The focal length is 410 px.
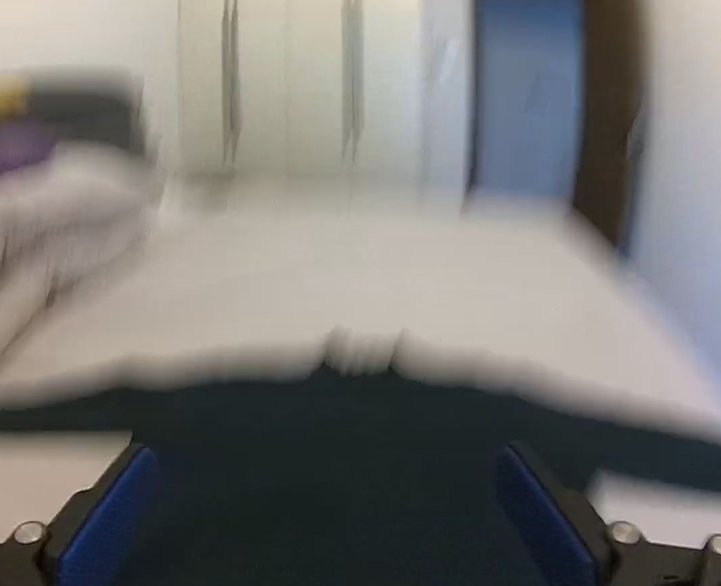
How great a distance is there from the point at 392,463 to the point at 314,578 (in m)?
0.127

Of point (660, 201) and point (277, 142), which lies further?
point (277, 142)

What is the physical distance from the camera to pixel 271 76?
2327mm

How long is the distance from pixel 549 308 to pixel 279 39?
2.336 meters

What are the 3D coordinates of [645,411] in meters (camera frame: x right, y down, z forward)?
(0.396, 0.151, 0.463)

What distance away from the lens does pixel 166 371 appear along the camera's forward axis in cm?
53.9

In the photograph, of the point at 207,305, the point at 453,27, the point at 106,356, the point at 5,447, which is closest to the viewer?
the point at 5,447

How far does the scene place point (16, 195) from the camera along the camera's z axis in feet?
1.809

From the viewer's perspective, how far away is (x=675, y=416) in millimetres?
439

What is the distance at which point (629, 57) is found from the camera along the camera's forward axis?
1.808 metres

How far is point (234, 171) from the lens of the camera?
101.88 inches

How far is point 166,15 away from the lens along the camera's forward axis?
81.37 inches

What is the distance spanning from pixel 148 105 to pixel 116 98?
571 mm

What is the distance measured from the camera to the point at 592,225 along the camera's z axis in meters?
2.562

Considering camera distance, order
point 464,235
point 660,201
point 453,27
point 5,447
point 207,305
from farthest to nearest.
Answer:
point 453,27 > point 660,201 > point 464,235 > point 207,305 > point 5,447

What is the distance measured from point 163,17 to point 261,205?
5.745ft

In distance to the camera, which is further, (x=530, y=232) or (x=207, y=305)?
(x=530, y=232)

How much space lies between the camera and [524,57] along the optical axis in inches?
112.17

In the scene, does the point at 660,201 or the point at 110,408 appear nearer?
the point at 110,408

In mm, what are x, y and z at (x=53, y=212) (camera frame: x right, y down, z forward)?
(-586, -170, 644)

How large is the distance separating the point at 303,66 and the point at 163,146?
1006 millimetres

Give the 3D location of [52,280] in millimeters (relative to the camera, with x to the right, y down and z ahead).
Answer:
(-609, -38, 673)

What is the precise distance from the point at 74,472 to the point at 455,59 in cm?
303.9
